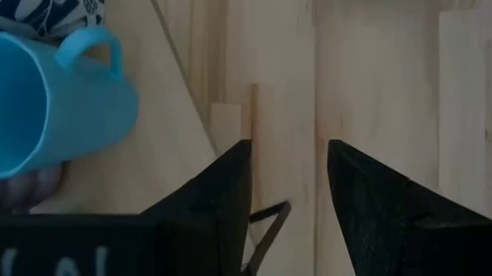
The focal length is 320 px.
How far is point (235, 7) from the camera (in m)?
0.411
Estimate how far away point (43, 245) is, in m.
0.034
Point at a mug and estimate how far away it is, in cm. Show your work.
Pixel: (50, 131)
Edge pixels: (37, 42), (45, 166)
Size in the image = sqrt((45 - 37)**2 + (166 - 42)**2) = 124 px
Actual size ~ 7.6 cm
Distance = focal length * actual size / size in the image = 320 * 7.6 / 124 = 19.6 cm
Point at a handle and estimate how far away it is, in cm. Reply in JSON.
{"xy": [92, 35], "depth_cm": 19.4}
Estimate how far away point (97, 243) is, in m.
0.034
